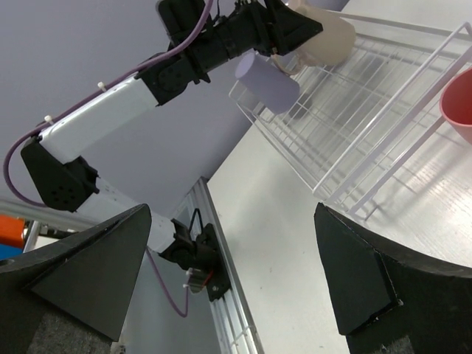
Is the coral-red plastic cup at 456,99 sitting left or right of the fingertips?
right
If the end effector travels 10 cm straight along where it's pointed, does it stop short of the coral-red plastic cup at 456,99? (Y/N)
Y
